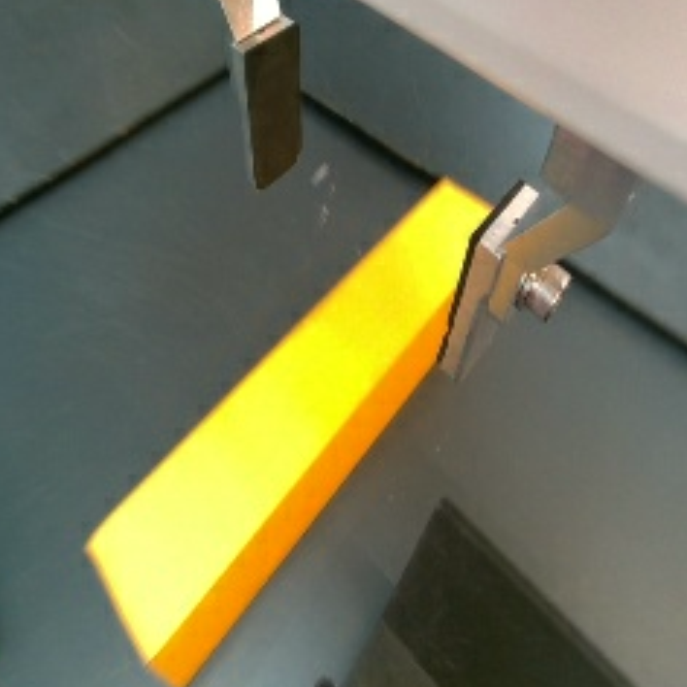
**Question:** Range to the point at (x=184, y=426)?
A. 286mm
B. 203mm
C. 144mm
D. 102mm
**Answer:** B.

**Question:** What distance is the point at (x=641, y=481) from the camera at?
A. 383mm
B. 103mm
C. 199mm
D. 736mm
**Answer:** C.

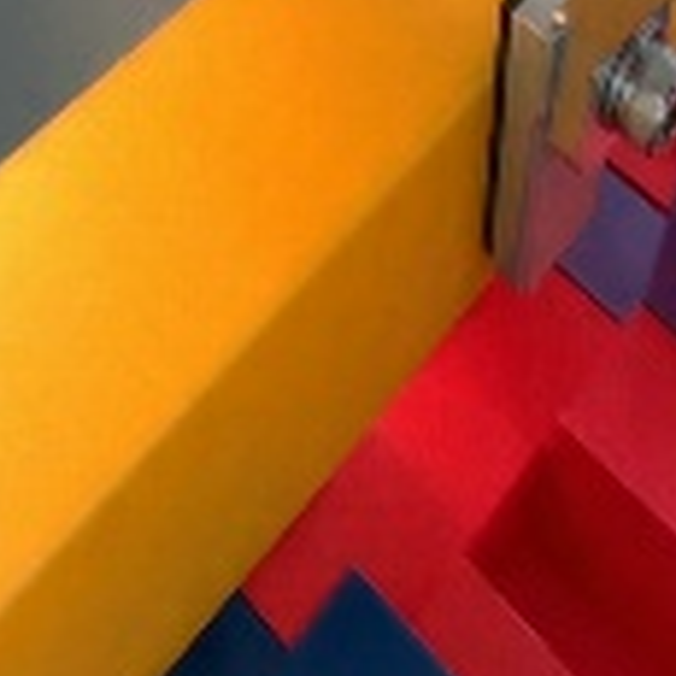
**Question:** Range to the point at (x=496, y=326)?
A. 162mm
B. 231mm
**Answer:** B.

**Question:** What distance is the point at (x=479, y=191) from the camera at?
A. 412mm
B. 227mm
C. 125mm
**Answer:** C.

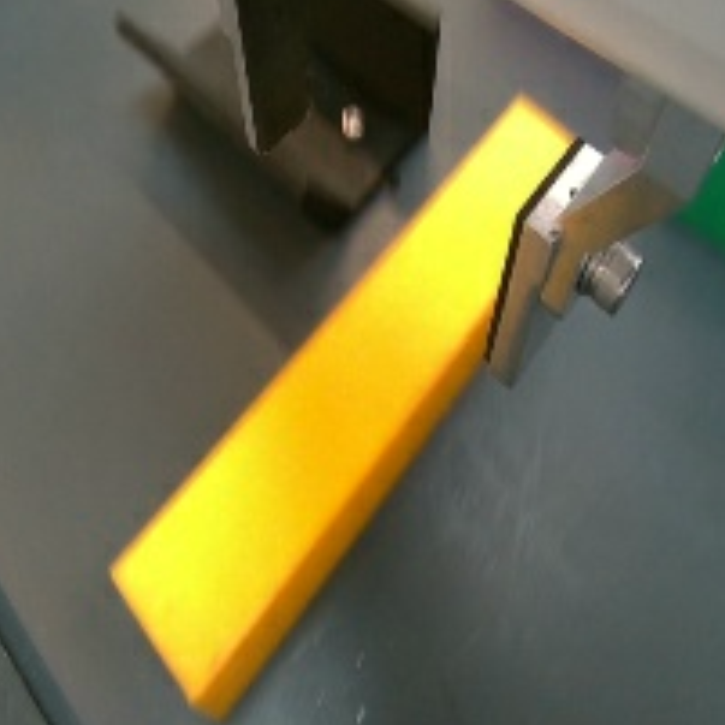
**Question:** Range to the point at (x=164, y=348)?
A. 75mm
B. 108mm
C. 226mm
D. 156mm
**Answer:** C.

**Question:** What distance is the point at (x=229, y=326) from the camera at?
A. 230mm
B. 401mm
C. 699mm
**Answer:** A.

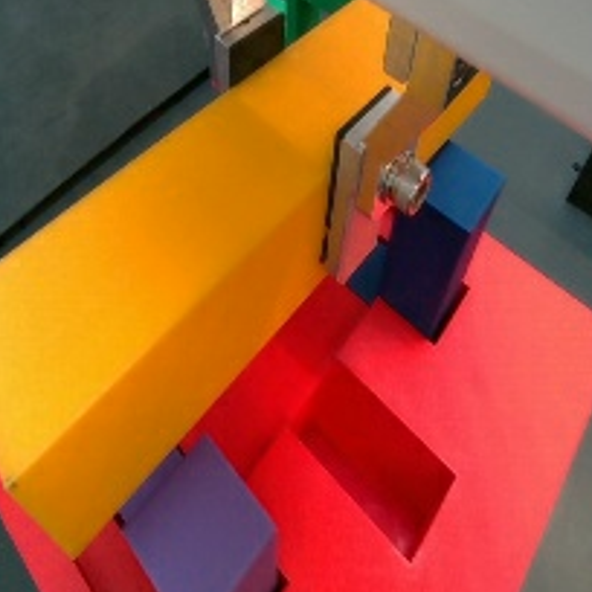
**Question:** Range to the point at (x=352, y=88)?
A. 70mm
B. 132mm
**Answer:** B.

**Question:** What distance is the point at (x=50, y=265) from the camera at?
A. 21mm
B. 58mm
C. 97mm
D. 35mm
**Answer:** C.

